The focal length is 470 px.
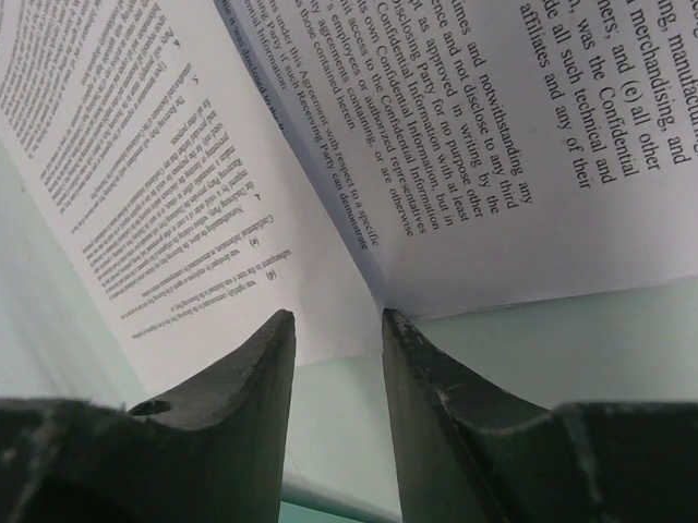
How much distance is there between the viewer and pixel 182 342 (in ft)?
0.817

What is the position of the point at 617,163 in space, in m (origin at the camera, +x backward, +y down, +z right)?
(-0.102, -0.021, 0.058)

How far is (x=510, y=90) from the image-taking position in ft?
0.356

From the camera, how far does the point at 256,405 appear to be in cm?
7.4

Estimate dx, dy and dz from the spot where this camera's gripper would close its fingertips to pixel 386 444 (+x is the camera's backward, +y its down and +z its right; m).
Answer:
(-0.035, 0.055, 0.018)

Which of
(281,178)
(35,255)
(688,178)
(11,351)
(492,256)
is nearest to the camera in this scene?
(688,178)

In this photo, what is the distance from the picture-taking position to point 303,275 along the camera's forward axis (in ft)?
0.569

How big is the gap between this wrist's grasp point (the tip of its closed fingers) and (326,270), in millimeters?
21

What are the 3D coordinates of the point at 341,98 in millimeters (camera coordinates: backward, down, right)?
(-135, -47, -2)

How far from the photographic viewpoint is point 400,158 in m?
0.132

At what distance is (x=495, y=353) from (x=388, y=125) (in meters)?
0.072

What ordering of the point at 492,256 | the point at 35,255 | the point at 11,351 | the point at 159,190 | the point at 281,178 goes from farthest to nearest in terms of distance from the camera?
1. the point at 11,351
2. the point at 35,255
3. the point at 159,190
4. the point at 281,178
5. the point at 492,256

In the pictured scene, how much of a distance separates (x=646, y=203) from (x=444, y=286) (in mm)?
55

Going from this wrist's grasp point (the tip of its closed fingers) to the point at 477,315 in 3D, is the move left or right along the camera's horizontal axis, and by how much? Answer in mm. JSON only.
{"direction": "right", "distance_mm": 41}

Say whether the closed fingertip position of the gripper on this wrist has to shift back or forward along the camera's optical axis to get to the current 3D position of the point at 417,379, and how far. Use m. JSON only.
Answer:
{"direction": "back", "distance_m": 0.061}

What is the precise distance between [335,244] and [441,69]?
6.5cm

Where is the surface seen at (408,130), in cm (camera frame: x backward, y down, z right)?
(-12.7, -3.6, 1.6)

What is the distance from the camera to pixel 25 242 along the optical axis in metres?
0.330

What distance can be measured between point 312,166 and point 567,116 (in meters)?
0.076

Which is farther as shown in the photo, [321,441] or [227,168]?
[321,441]

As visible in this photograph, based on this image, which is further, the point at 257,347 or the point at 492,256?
the point at 492,256

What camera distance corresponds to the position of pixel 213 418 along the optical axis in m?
0.064

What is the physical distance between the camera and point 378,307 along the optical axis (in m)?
0.157

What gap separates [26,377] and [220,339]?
0.365m

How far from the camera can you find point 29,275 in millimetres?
349

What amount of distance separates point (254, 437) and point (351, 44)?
103mm
